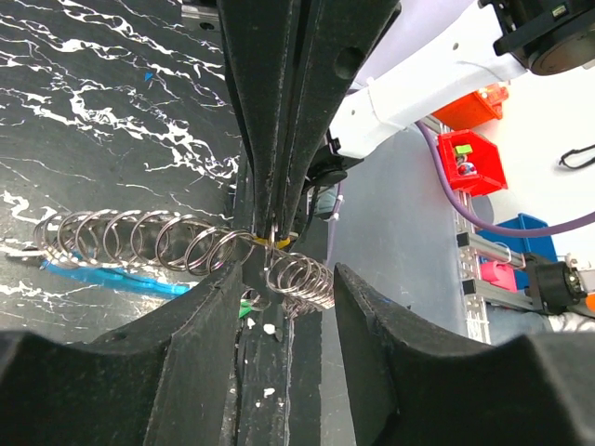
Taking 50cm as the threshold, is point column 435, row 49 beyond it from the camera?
No
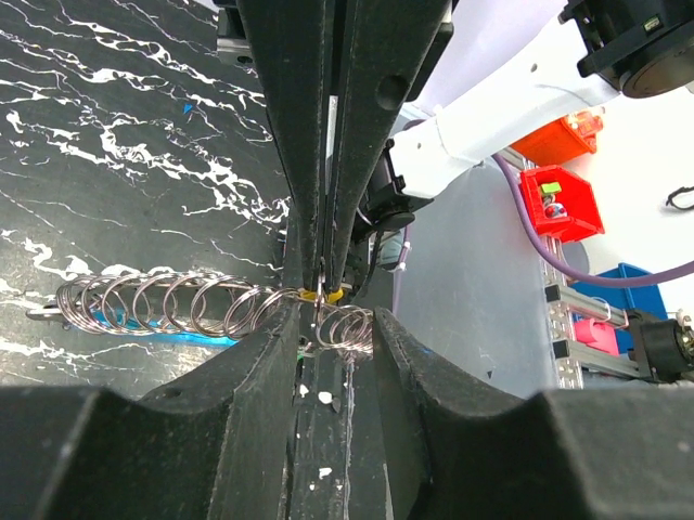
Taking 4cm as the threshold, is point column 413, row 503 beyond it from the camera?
Yes
